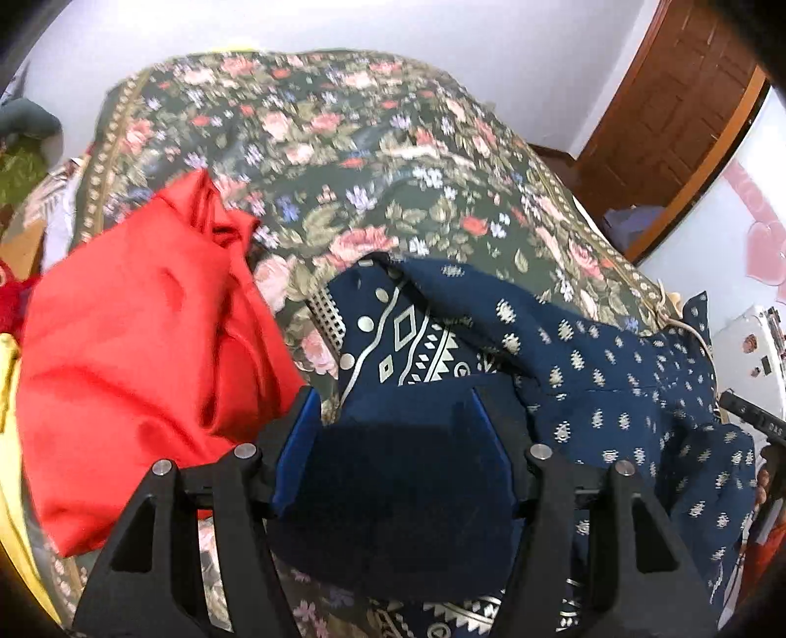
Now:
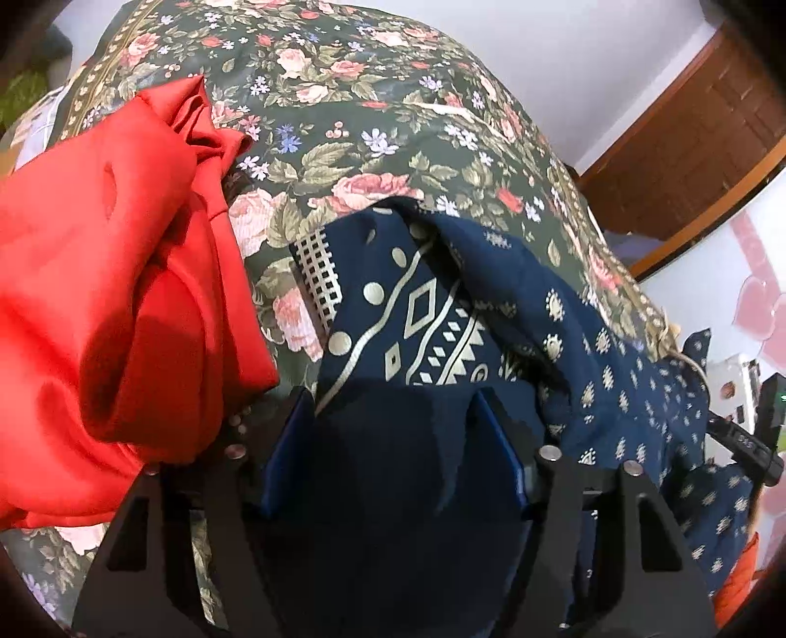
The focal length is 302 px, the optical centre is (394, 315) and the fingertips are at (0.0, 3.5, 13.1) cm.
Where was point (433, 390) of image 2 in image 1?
[419, 386]
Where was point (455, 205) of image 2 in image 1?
[425, 244]
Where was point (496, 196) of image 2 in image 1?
[461, 226]
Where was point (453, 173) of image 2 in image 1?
[422, 215]
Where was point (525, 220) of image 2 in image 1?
[491, 238]
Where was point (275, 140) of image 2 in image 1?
[278, 211]
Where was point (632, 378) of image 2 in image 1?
[608, 356]
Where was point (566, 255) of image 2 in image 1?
[534, 259]
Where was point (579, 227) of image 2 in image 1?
[556, 226]
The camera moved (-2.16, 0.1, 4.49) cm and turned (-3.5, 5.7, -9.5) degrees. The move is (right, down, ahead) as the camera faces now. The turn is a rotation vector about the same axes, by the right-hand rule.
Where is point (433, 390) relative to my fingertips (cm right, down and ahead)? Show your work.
Match in image 1: (419, 386)
Lens distortion: small
Without the rotation = (419, 386) rotated by (3.5, -5.7, 9.5) degrees = (379, 367)
Parallax in x = 379 - 433 = -54 px
Pixels from centre = 379 - 394 = -15 px
Depth = (focal length × move right - pixels from centre × move ahead) / parallax = (302 × (-2.16) - (-15) × 4.49) / (-54) = (-652.32 - (-67.35)) / (-54) = -584.97 / (-54) = 10.8 cm
Right of the camera = (x - centre x) × depth / focal length = (433 - 394) × 10.8 / 302 = 1.4 cm
Down from the camera = (y - centre y) × depth / focal length = (390 - 315) × 10.8 / 302 = 2.7 cm
Offset = (right, down, depth) - fingertips = (1.4, 2.7, 10.8) - (0.0, 3.5, 13.1) = (1.4, -0.8, -2.3) cm
Between the fingers? maybe
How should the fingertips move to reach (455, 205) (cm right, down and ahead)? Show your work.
Match in image 1: (425, 244)
Lens distortion: small
Without the rotation = (425, 244) rotated by (3.5, -5.7, 9.5) degrees = (408, 229)
Parallax in x = 408 - 455 = -47 px
Pixels from centre = 408 - 394 = 14 px
Depth = (focal length × move right - pixels from centre × move ahead) / parallax = (302 × (-2.16) - 14 × 4.49) / (-47) = (-652.32 - 62.86) / (-47) = -715.18 / (-47) = 15.2 cm
Right of the camera ≈ 3.3 cm
Down from the camera ≈ -5.9 cm
Offset = (right, down, depth) - fingertips = (3.3, -5.9, 15.2) - (0.0, 3.5, 13.1) = (3.3, -9.4, 2.1) cm
Between the fingers? no
